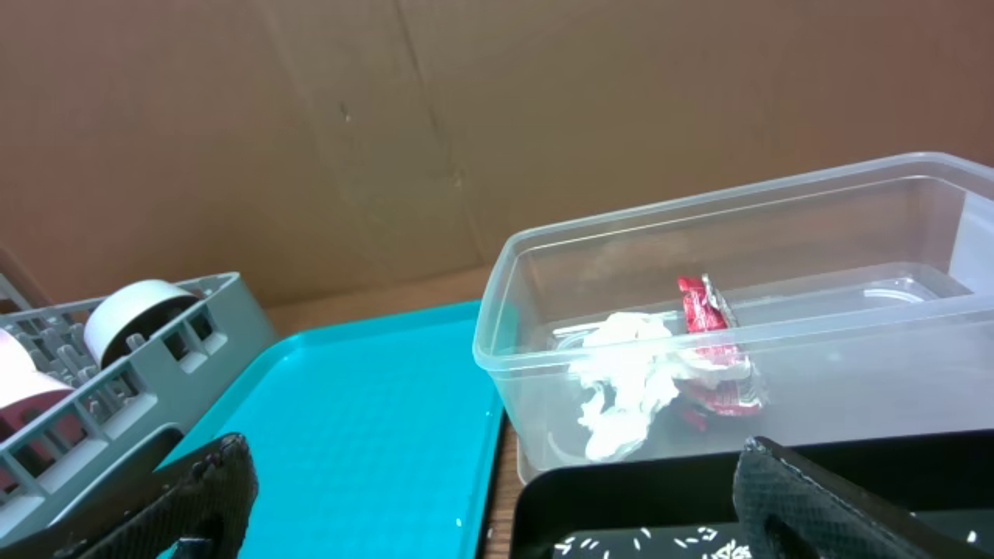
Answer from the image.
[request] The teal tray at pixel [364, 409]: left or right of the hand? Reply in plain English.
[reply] I'd say left.
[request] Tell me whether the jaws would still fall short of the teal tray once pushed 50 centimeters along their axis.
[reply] no
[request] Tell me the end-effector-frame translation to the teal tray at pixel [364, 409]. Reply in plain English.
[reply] Shift 11.5 centimeters left, 21.8 centimeters down and 28.2 centimeters forward.
